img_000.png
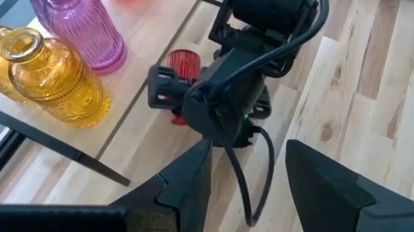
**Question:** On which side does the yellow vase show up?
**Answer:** left

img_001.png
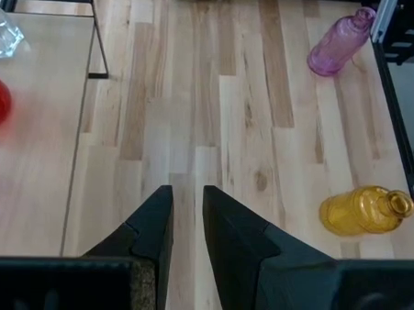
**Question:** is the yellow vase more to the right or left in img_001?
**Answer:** right

